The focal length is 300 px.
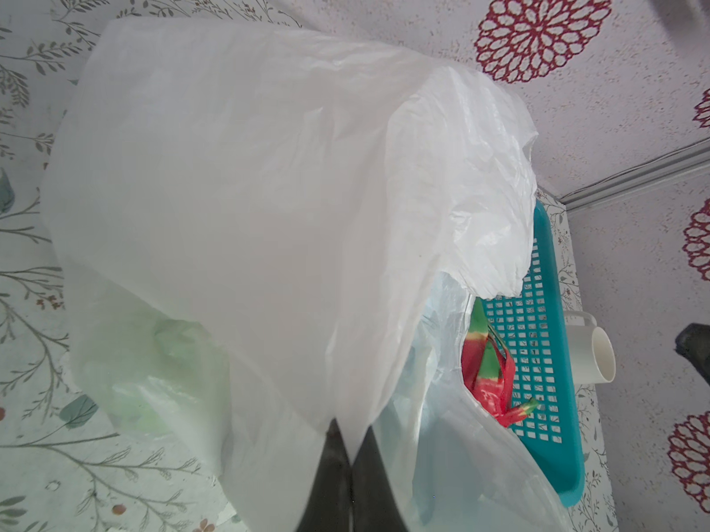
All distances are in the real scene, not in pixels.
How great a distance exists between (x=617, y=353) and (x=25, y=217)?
3.117ft

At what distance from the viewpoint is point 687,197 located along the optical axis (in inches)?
24.23

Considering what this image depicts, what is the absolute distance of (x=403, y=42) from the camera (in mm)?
452

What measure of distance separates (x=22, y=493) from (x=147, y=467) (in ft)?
0.22

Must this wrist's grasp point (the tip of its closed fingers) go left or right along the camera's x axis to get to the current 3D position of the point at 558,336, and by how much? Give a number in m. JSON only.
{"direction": "right", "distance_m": 0.257}

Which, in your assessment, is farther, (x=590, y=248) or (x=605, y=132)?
(x=590, y=248)

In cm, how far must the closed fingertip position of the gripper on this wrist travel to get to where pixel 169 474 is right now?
21.7

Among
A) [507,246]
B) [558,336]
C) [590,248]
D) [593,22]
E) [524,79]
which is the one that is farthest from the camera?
[590,248]

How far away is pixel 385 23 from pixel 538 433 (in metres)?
0.56

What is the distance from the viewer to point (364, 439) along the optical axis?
79 millimetres

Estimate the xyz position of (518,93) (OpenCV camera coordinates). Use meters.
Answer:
(0.288, -0.285, 0.519)

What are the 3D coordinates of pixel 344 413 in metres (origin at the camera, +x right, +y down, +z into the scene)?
(-0.003, 0.035, 0.076)

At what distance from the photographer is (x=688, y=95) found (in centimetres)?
49.8

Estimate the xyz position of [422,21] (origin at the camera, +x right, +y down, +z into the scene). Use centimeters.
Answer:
(9.7, -33.1, 42.4)

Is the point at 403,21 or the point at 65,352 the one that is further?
the point at 403,21

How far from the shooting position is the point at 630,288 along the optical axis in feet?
2.16

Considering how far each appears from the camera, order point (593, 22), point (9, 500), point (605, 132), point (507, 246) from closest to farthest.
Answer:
point (507, 246), point (9, 500), point (593, 22), point (605, 132)

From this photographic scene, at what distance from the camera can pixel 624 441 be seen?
594mm

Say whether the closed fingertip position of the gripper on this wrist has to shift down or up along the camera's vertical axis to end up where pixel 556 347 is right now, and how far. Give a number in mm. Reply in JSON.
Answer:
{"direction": "down", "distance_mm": 46}

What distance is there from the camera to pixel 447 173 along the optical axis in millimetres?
118

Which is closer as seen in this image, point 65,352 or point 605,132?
point 65,352

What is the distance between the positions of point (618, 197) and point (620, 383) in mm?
397

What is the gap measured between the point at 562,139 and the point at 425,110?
65.5 cm

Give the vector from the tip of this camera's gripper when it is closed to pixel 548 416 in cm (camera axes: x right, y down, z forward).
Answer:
(23.5, 12.1, 26.5)

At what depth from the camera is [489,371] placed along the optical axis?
0.34m

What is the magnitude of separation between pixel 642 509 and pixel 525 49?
2.593 ft

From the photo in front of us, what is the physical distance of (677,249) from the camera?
0.61 meters
